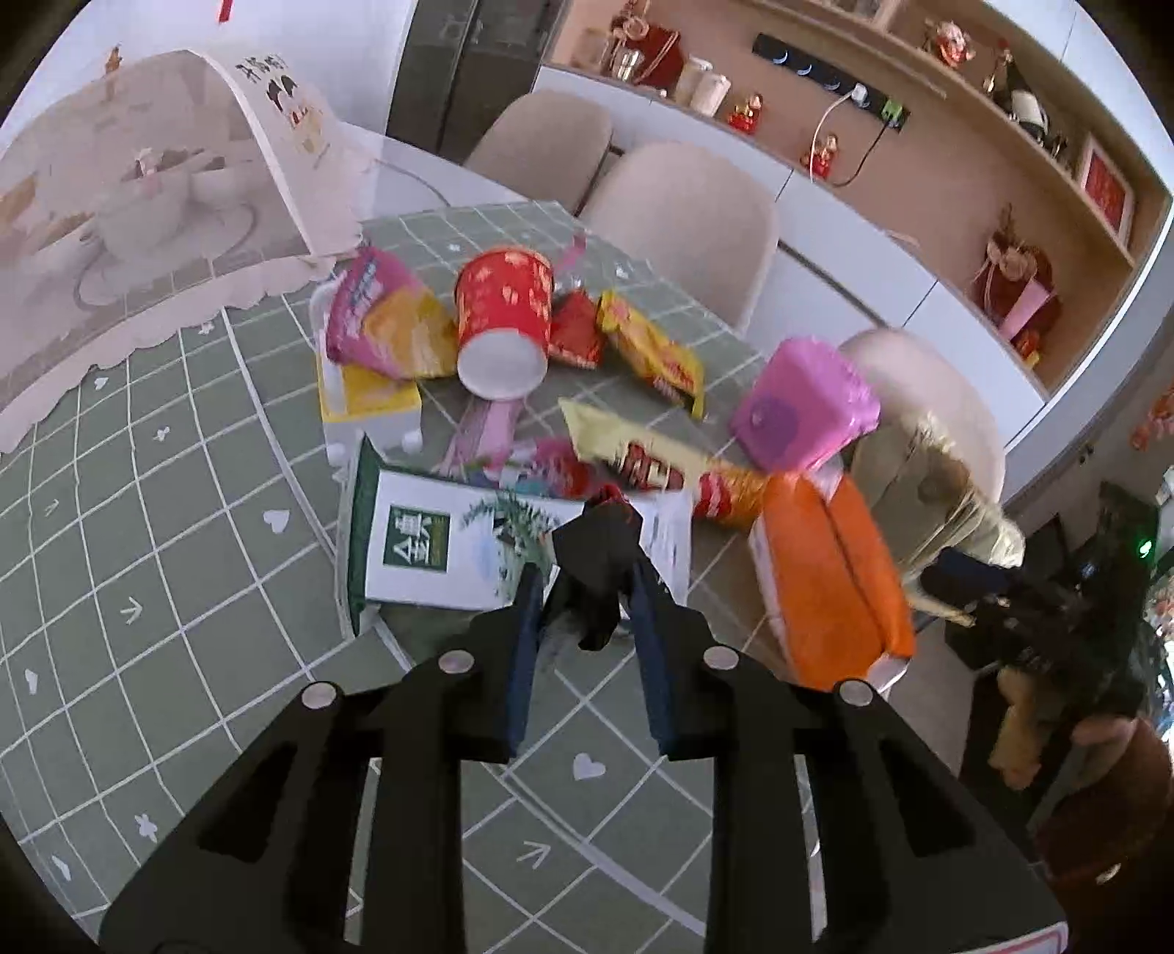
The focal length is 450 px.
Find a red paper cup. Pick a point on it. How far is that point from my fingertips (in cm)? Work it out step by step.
Where the fingertips would meet: pixel (582, 586), depth ≈ 13.1 cm
Red paper cup: pixel (503, 289), depth ≈ 24.1 cm
Forward = object depth - fingertip depth = 24.1 - 13.1 = 11.0 cm
Right of the fingertips ≈ -4.5 cm
Down from the fingertips ≈ -13.7 cm
Straight-line distance = √(forward² + right² + down²) = √(11.0² + (-4.5)² + (-13.7)²) = 18.1 cm
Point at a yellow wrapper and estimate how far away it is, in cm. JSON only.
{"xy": [662, 362], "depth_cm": 32.4}
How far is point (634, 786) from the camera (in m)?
0.168
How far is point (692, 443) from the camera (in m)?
0.320
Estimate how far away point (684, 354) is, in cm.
35.6
